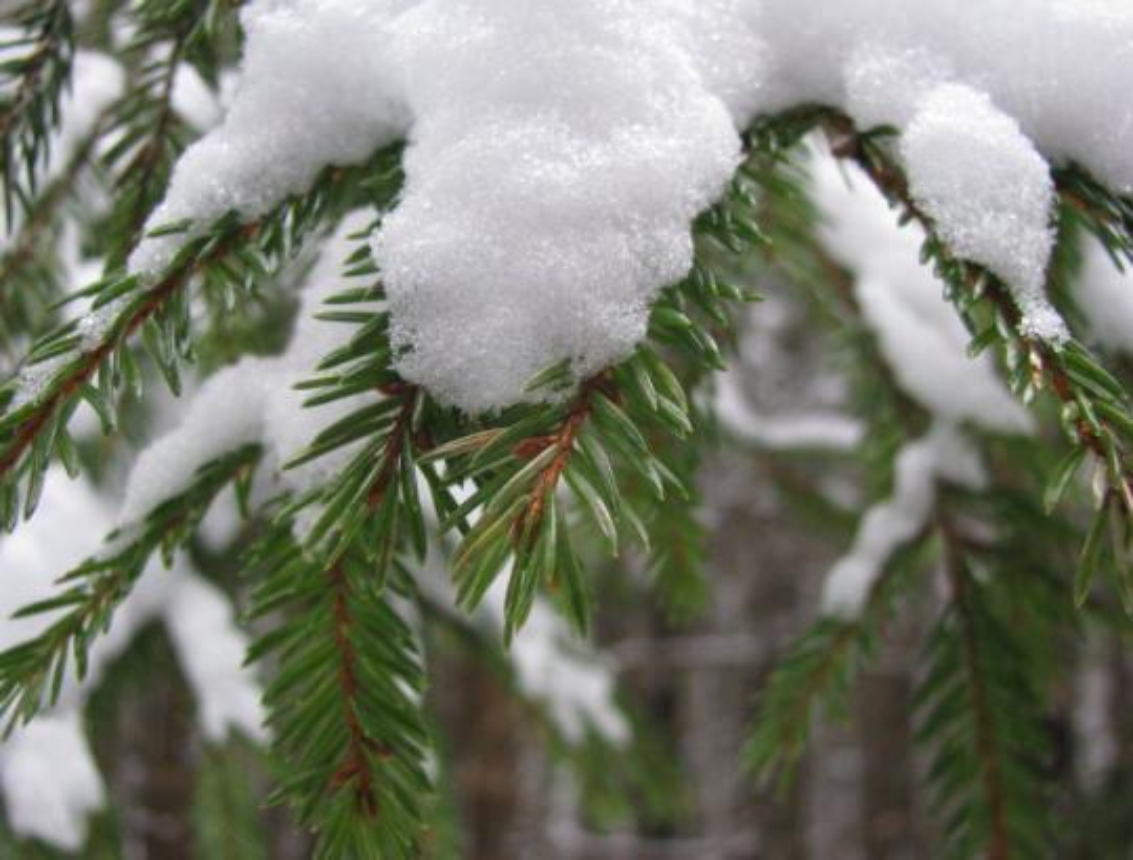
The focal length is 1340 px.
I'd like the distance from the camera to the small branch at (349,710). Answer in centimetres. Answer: 24.3 centimetres
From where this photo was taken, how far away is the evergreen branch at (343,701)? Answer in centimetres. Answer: 24.4 centimetres
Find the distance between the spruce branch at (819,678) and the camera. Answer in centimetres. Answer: 35.9 centimetres
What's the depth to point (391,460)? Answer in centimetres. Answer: 22.3 centimetres
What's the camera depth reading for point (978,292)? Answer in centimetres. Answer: 23.0 centimetres
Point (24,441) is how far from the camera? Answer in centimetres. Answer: 23.1 centimetres
